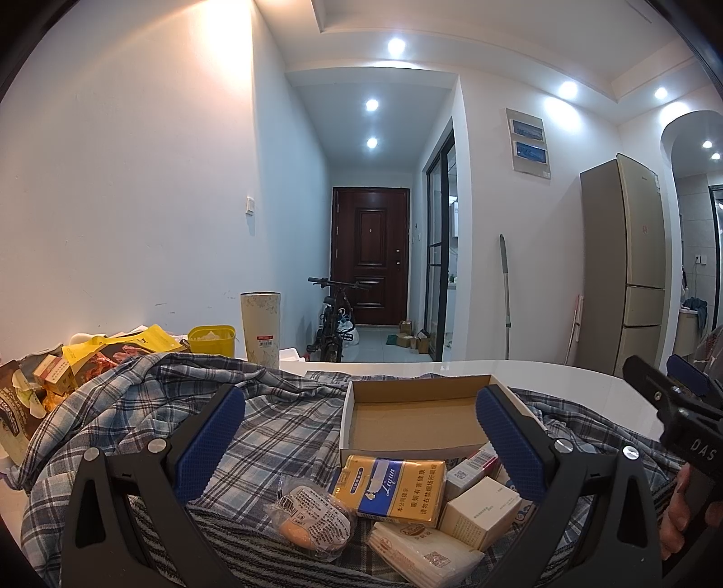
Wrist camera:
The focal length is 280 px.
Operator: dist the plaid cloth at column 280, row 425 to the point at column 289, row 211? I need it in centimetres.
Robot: Roughly 198.8 centimetres.
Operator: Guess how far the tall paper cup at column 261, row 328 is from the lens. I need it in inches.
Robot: Maybe 20.0 inches.
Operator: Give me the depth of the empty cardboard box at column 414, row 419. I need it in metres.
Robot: Maybe 0.373 metres.
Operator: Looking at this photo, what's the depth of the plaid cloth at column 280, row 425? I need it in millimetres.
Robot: The camera is 346 millimetres from the plaid cloth at column 280, row 425.
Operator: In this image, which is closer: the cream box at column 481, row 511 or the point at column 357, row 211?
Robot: Looks like the cream box at column 481, row 511.
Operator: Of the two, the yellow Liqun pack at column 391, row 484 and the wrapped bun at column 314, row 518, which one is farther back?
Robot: I think the yellow Liqun pack.
